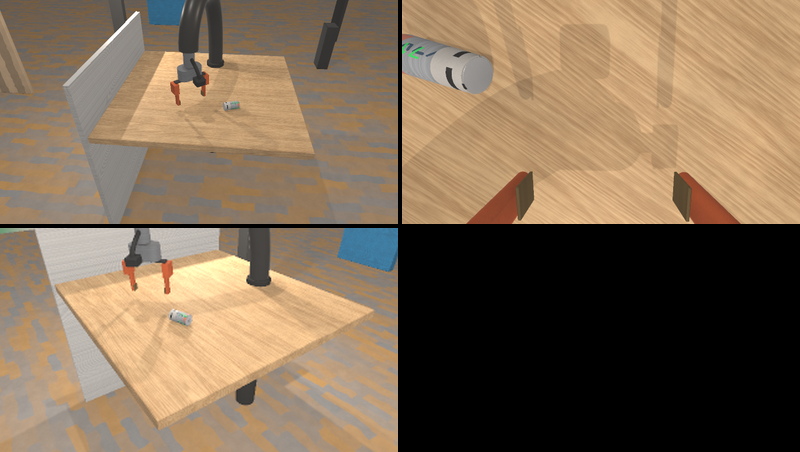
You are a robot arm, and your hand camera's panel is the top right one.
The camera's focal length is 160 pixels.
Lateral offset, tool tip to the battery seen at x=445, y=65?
11.6 centimetres left

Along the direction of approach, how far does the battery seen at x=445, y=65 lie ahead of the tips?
0.9 centimetres

